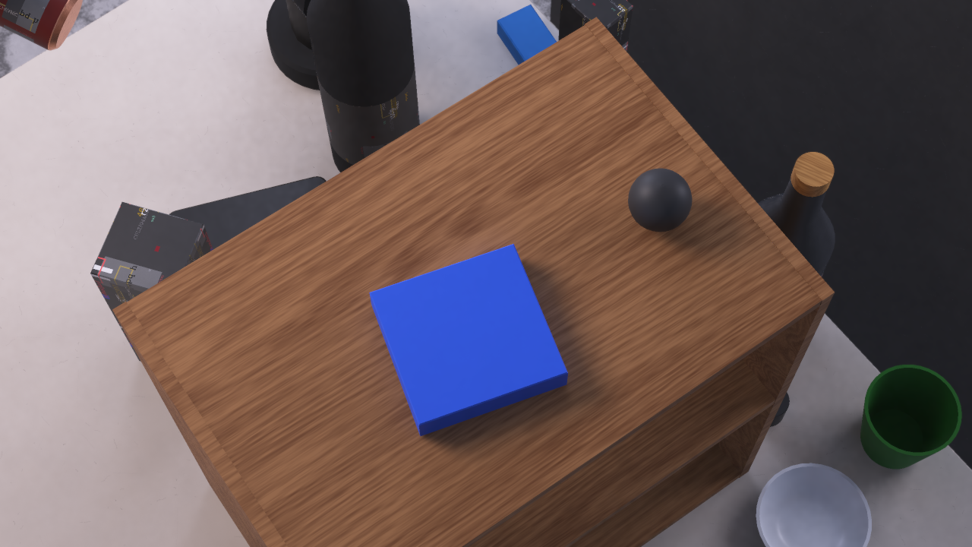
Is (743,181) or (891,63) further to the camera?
(743,181)

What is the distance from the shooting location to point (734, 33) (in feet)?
6.184

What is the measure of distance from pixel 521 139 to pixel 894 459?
497mm

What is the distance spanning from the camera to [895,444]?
142.9 cm

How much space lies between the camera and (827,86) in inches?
70.05

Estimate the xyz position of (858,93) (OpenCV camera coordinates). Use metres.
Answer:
(0.406, -0.196, 1.732)

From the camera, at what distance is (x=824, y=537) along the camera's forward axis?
1.394 metres

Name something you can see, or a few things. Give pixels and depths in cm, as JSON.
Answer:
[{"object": "block", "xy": [524, 33], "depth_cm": 158.5}, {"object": "box", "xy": [468, 339], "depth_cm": 102.5}]

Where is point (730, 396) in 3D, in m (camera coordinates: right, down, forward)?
(0.190, 0.095, 1.237)

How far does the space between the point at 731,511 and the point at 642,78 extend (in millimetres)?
458

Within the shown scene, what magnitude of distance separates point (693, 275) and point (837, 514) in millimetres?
430

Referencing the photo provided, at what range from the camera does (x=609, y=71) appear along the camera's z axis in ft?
3.720

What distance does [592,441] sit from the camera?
1020 mm

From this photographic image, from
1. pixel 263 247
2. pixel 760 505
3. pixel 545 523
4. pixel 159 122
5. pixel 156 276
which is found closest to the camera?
pixel 263 247

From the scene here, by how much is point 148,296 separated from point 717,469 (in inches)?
22.76

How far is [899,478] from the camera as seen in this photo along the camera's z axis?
4.658 feet

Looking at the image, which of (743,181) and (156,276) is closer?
(156,276)

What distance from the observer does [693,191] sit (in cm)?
109.4
